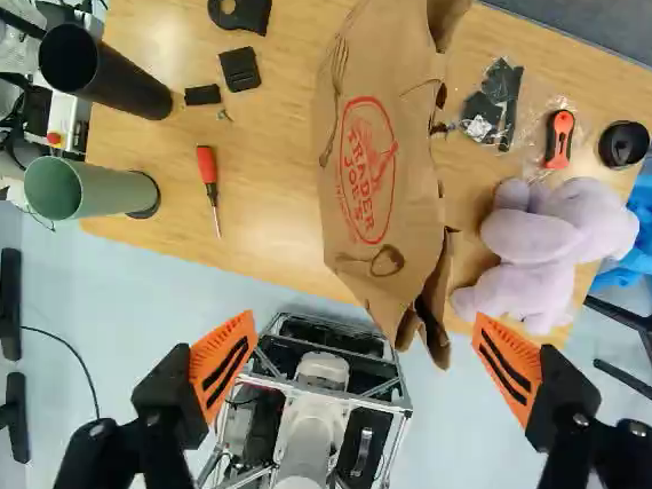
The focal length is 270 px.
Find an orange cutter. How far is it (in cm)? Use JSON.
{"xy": [559, 137], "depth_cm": 51.1}
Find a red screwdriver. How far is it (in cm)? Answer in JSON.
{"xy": [206, 164], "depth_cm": 50.1}
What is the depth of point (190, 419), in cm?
11.4
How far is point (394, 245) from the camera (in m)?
0.31
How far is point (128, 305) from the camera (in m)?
1.31
